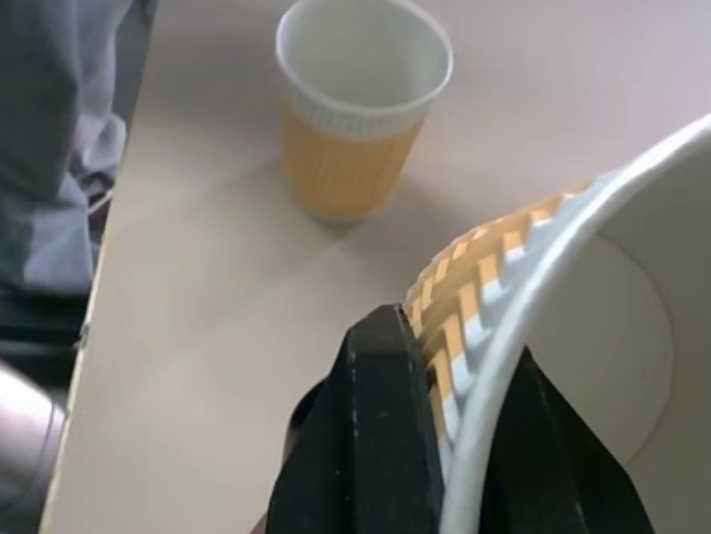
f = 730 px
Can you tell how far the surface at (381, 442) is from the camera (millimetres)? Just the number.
64
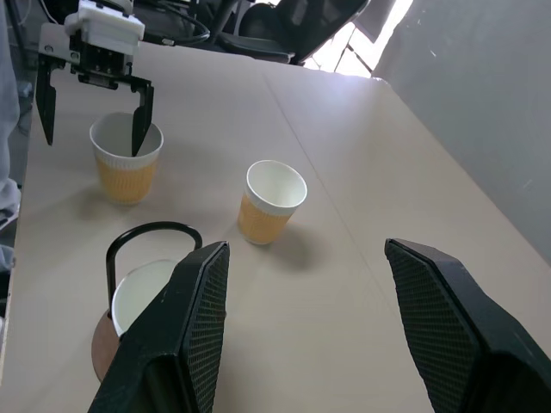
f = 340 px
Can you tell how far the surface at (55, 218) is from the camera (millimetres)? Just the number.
363
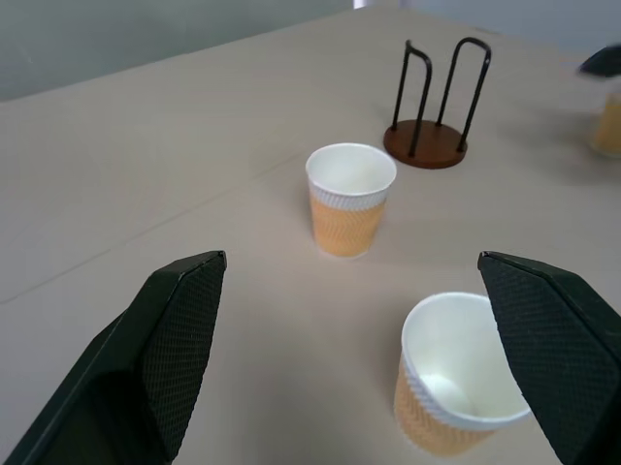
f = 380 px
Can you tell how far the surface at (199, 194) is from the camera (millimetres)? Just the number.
401
